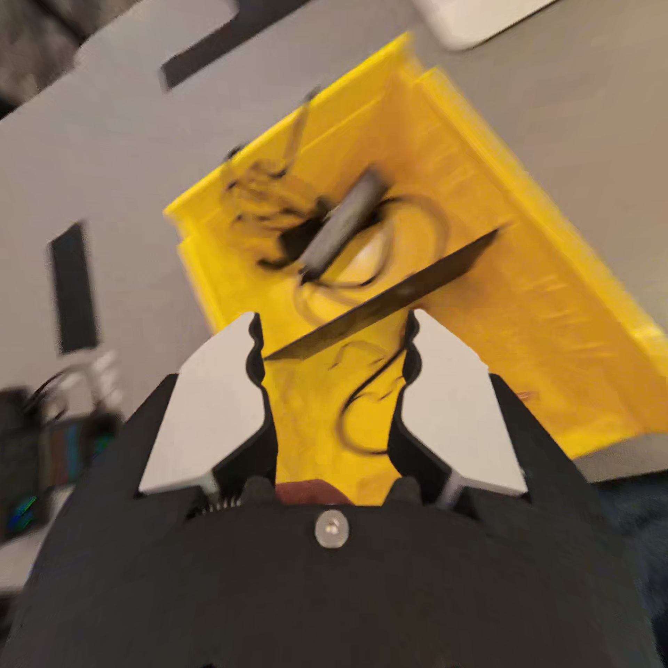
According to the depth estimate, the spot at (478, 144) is 170 mm from the camera.
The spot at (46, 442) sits 316 mm from the camera.
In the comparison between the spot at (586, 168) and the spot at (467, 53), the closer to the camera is the spot at (586, 168).
